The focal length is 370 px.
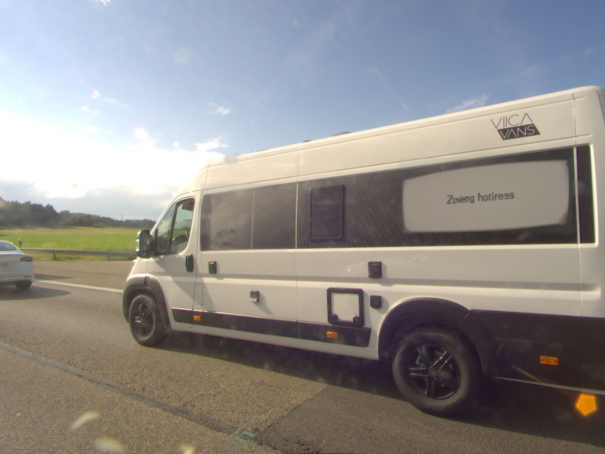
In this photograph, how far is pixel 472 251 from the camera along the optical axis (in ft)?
9.37

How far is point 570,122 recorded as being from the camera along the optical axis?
2.58 metres

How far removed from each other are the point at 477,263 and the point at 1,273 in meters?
12.2

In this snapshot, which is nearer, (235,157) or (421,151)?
(421,151)

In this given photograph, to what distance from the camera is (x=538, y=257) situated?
8.51ft

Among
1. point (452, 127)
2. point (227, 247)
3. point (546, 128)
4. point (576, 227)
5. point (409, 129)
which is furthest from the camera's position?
point (227, 247)

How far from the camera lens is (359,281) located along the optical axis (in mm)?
3388

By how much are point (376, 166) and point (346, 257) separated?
86 cm

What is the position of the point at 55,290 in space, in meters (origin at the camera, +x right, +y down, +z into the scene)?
(-7.02, 1.74, 10.89)

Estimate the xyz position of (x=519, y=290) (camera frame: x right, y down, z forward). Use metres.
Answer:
(1.60, 0.45, 2.66)

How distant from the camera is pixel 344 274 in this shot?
3.48 m

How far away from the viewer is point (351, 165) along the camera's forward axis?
353 centimetres

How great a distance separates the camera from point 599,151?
8.06 ft

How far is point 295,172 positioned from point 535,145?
2.19 m

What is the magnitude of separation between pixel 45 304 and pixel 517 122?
32.1 feet

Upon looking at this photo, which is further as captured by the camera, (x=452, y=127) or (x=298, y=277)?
(x=298, y=277)

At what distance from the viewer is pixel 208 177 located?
15.4 ft

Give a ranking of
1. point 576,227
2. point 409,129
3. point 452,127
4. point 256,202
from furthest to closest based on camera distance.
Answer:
point 256,202 → point 409,129 → point 452,127 → point 576,227

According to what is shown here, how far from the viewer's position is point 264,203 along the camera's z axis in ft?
13.4

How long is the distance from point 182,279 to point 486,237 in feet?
11.9

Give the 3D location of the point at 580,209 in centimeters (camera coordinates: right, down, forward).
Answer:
(192, -12, 248)

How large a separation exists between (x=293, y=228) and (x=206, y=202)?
4.84 ft
